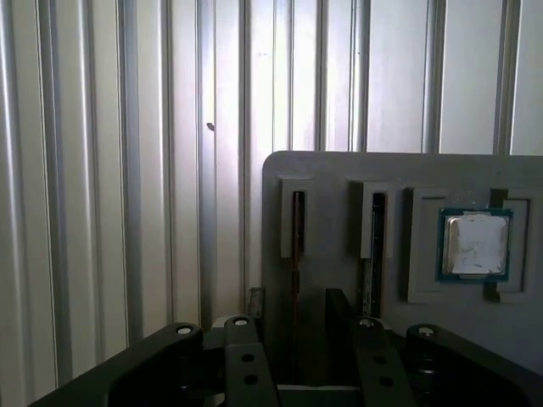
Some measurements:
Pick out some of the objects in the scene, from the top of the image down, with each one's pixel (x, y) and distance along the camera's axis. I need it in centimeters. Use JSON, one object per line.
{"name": "gray plastic tray", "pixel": [339, 188], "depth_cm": 16.9}
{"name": "CPU processor chip", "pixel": [473, 245], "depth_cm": 16.3}

